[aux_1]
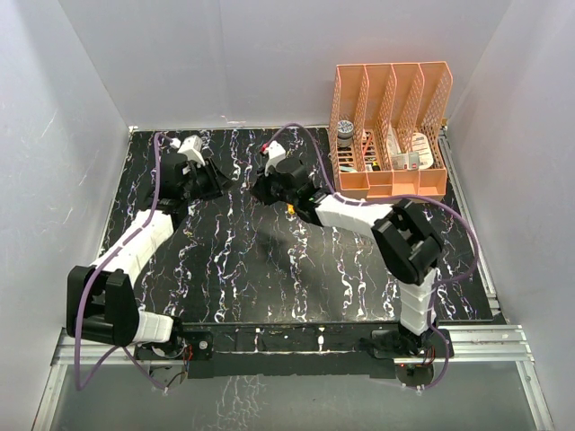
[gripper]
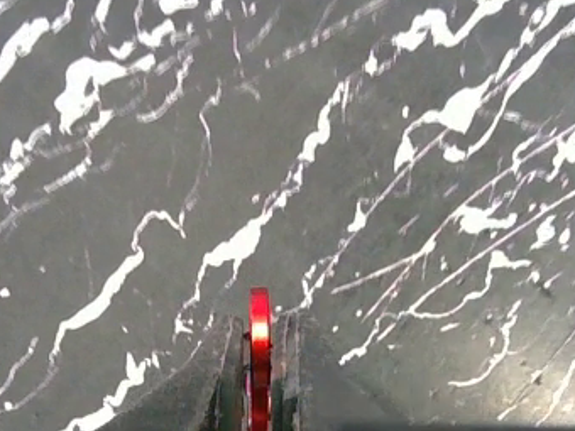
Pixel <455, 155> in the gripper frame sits 27.0 centimetres from the camera.
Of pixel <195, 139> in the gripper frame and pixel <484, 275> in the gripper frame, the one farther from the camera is pixel <195, 139> in the gripper frame.
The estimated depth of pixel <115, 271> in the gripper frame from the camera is 30.1 centimetres.
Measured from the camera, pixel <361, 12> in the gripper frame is 30.5 centimetres away.
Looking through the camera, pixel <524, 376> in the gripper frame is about 23.6 centimetres away.
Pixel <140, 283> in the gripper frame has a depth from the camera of 29.5 centimetres.
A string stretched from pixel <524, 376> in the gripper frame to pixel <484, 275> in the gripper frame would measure 4.0 centimetres.
